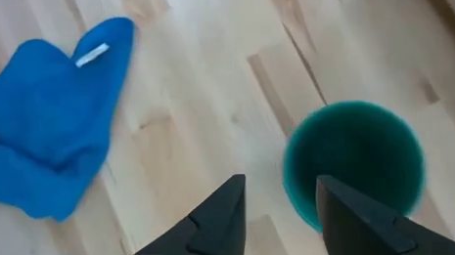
### How far from the camera would you say the green cup seen at [352, 144] is, in cm?
Estimated at 25.0 cm.

### Does reaching the blue cloth seen at [26, 158] mean moving the hand left or right?
Left, no doubt.

### In this picture, how far from the camera is the blue cloth seen at [26, 158], in cm?
About 29.3 cm.

### What is the lateral distance, with direction, from the gripper tips to the green cup seen at [352, 144], in cm?
Approximately 6.3 cm right.

